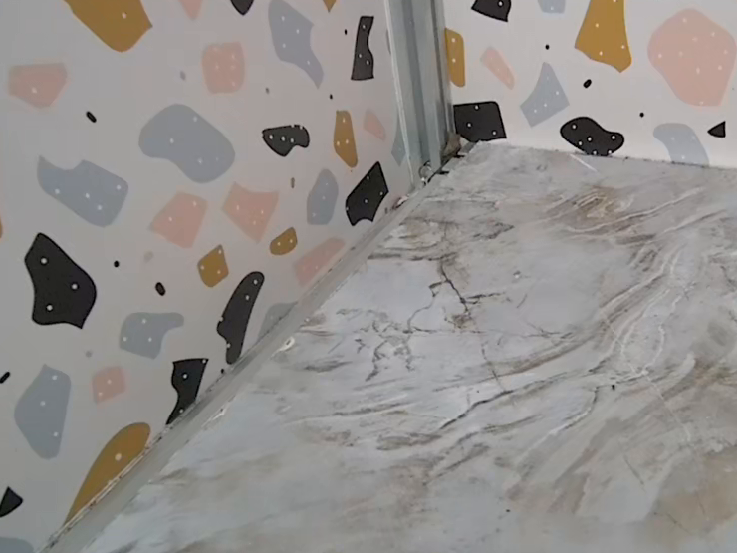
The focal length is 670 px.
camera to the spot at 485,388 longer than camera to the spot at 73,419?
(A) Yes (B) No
B
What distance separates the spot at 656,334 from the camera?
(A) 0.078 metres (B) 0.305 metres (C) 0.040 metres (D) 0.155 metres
B
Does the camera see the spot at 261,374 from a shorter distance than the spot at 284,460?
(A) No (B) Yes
A
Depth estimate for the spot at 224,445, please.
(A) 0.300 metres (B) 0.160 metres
A
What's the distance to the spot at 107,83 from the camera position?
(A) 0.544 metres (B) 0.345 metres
B
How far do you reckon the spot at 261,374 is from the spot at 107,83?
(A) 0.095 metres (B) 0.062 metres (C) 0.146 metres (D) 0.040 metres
C
